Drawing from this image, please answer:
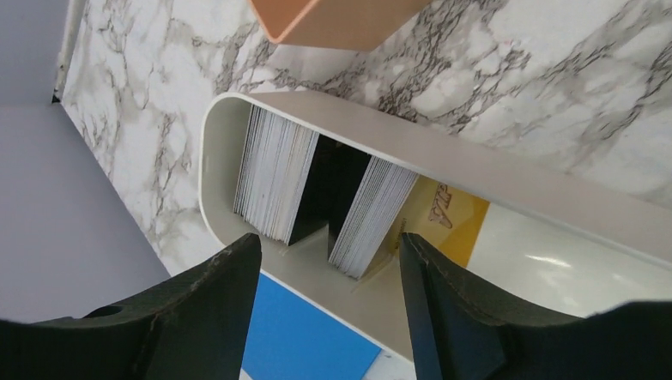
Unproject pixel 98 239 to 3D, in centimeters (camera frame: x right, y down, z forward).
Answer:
(-29.9, 6.3, 47.6)

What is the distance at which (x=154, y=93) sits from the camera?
0.379 metres

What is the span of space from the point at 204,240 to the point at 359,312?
241 millimetres

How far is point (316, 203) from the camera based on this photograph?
0.789 ft

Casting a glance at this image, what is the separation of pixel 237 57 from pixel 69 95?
0.310 meters

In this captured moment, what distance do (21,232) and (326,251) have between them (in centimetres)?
39.8

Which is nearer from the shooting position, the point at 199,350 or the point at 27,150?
the point at 199,350

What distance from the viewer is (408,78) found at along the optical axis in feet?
0.751

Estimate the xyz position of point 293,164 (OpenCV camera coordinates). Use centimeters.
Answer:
(-2.5, -1.5, 22.2)

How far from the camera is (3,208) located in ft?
1.436

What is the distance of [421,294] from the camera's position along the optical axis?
4.46 inches

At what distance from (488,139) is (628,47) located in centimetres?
7.5

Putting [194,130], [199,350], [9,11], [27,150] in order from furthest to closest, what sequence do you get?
1. [27,150]
2. [9,11]
3. [194,130]
4. [199,350]

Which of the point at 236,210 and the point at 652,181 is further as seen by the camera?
the point at 236,210

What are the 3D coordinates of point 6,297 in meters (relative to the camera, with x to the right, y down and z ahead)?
(-0.341, 0.111, 0.394)

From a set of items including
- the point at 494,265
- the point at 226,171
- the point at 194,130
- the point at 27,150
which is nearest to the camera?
the point at 494,265

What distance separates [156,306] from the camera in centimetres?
7.7

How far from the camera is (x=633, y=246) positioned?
0.409 ft

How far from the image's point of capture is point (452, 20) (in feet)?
0.676

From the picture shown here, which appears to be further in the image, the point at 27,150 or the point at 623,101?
the point at 27,150

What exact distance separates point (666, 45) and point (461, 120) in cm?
9.6

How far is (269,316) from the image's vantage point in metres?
0.347

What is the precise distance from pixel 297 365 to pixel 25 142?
0.451 meters
